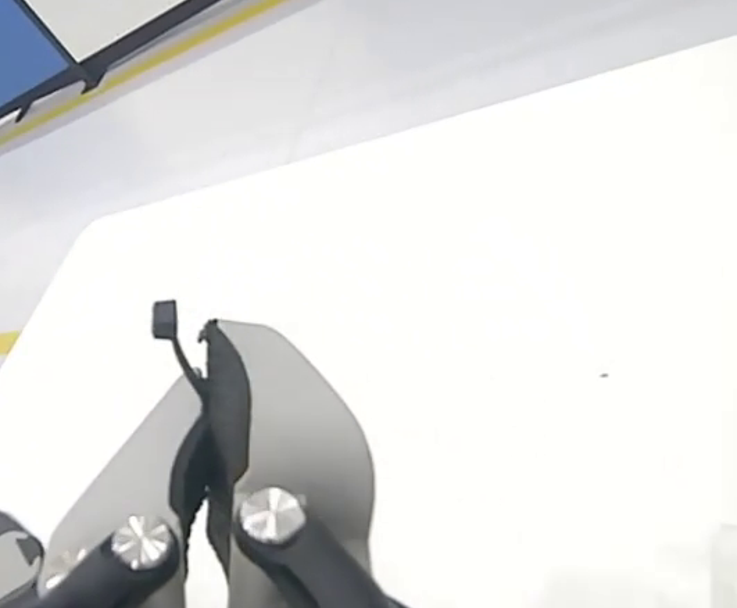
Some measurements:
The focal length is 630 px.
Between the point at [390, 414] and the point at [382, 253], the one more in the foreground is the point at [390, 414].
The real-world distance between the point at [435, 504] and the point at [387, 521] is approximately 2.6 cm.
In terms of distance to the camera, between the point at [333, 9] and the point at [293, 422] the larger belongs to the point at [333, 9].
